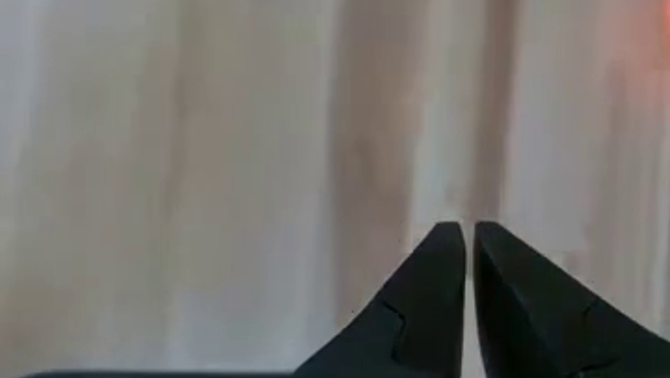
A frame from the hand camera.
In this picture, how far from the camera is point column 428, row 218? No need to be exact. Reply in plain English. Roughly 290 mm.
Determine whether point column 423, row 287 is located at a distance greater than 100 mm from the camera. No
the depth at point column 54, row 148? No need to be exact. Reply in plain English. Approximately 293 mm.
I need the actual distance from point column 246, row 45 to point column 428, row 218, not the on-screen one. No need to be exact. Reply in plain English. roughly 119 mm
Could you check if point column 246, row 45 is closer to the camera than 200 mm? No
What's the distance from my viewpoint to point column 95, row 257? No need to be exact. Reply in plain English. It's about 295 mm away.
I need the actual distance from point column 95, row 257 to point column 54, row 148, not the on-screen one. No need to be exact. Reply in plain English. Looks like 54 mm.
Is point column 196, row 239 nearer the camera than point column 488, row 243, or is it the reverse? Reply in plain English. Should be point column 488, row 243.
